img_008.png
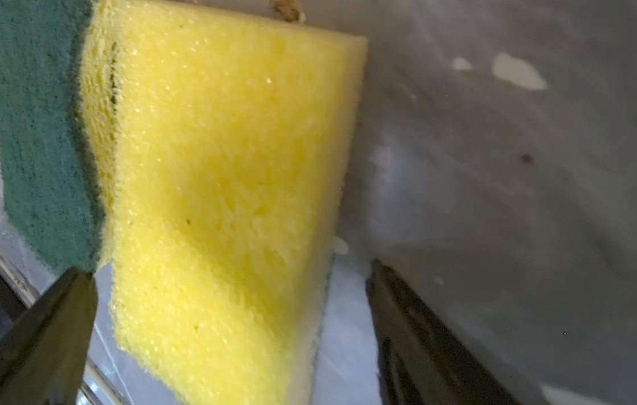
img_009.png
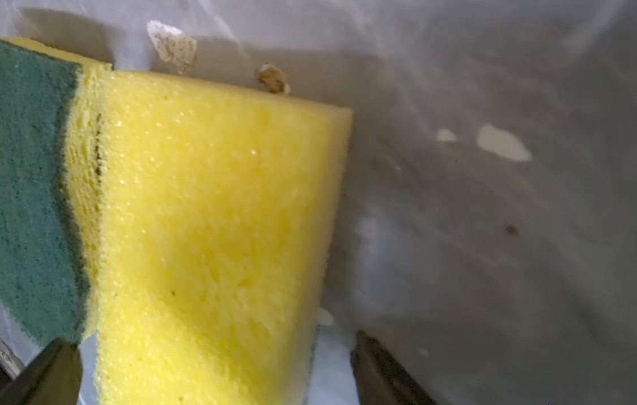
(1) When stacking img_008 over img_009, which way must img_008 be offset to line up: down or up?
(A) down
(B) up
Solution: A
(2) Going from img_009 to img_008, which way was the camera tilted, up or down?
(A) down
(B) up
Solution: A
